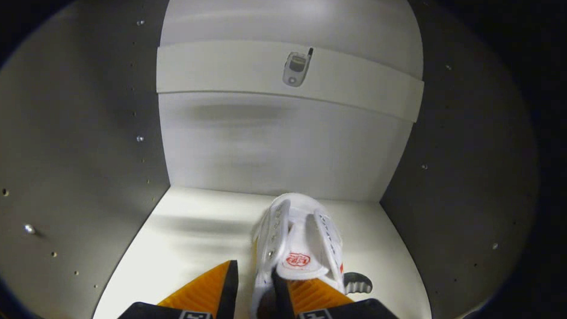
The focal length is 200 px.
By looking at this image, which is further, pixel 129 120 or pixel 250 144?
pixel 250 144

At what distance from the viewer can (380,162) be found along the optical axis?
26.6 cm

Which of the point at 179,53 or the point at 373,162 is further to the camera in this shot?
the point at 373,162

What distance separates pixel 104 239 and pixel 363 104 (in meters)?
0.324

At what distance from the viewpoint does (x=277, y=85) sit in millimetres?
208

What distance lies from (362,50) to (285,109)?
13.2 centimetres

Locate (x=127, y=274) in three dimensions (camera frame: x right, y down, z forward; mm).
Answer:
(-147, 124, 112)

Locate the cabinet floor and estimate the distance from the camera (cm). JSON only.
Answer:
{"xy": [180, 238], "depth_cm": 17.9}

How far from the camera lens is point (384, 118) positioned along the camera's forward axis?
9.14 inches

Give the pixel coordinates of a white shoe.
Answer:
[297, 244]

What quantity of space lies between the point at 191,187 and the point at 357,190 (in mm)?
255

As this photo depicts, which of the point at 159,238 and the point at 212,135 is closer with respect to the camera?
the point at 159,238

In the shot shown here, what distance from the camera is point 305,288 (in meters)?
0.092

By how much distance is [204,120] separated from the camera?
222mm

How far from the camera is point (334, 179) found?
277mm

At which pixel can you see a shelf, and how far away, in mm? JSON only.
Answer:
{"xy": [228, 73], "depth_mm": 196}

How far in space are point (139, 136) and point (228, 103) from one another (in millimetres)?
111

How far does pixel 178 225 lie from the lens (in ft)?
0.651

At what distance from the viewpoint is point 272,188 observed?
0.917ft

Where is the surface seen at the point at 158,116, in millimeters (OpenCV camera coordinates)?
(-157, -69, 212)
